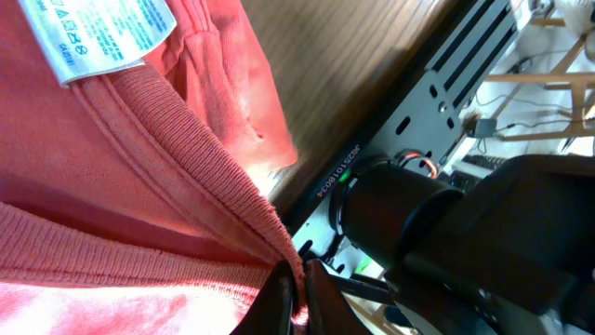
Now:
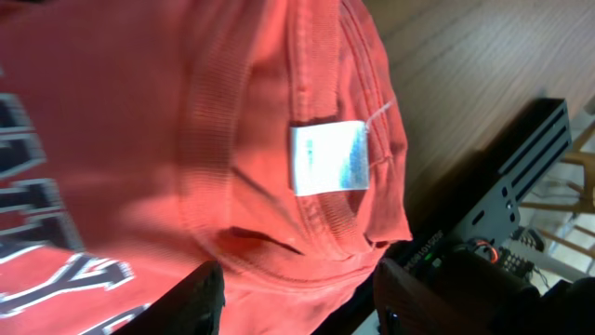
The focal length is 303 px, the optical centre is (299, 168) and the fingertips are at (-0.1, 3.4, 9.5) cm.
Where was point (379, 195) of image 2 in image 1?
[204, 87]
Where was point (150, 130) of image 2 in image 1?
out of view
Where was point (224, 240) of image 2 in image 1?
out of view
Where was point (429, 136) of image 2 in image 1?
[329, 32]
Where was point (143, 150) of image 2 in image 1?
out of view
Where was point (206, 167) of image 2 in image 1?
out of view
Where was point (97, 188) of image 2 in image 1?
out of view
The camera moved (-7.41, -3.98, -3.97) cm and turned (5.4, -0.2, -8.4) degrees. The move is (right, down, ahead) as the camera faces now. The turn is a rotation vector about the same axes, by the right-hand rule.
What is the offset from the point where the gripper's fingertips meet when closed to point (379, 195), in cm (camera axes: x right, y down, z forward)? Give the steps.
Same point in image 1: (204, 87)
Lens distortion: small
With the camera's turn undone = (204, 87) rotated by (-5.4, 0.2, 8.4) degrees = (218, 104)
Disparity in x = 218 − 379 = -161 px
Pixels from centre = 218 − 299 = -81 px
Depth = (focal length × move right − pixels from centre × move ahead) ÷ disparity = (303 × (-7.41) − (-81) × (-3.97)) ÷ (-161) = (-2245.23 − 321.57) ÷ (-161) = -2566.8 ÷ (-161) = 15.9 cm
Right of the camera = (x − centre x) × depth ÷ focal length = (379 − 299) × 15.9 ÷ 303 = 4.2 cm
Down from the camera = (y − centre y) × depth ÷ focal length = (195 − 168) × 15.9 ÷ 303 = 1.4 cm
From the fingertips = (right, down, depth) − fingertips = (4.2, 1.4, 15.9) − (-0.1, 3.4, 9.5) = (4.3, -2.0, 6.4) cm
Would the fingertips close on that exact spot? no
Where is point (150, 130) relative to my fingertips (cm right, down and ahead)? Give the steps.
Same point in image 1: out of view, so can't triangulate
Depth ≈ 12.3 cm
Right of the camera = (x − centre x) × depth ÷ focal length = (150 − 299) × 12.3 ÷ 303 = -6.0 cm
Down from the camera = (y − centre y) × depth ÷ focal length = (130 − 168) × 12.3 ÷ 303 = -1.5 cm
From the fingertips = (right, down, depth) − fingertips = (-6.0, -1.5, 12.3) − (-0.1, 3.4, 9.5) = (-5.9, -4.9, 2.8) cm
Would the fingertips close on that exact spot? no
